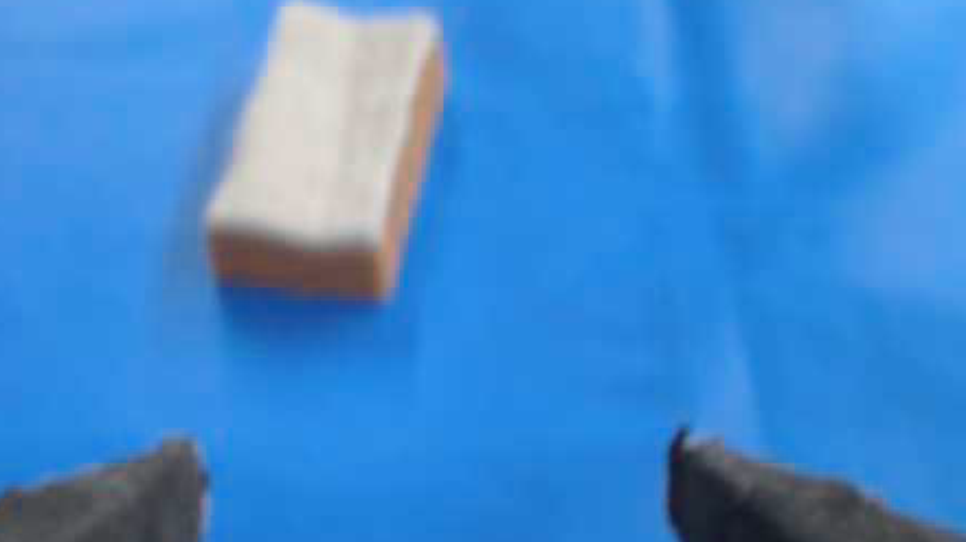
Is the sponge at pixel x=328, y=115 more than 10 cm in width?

no

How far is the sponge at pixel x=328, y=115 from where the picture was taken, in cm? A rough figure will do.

44 cm

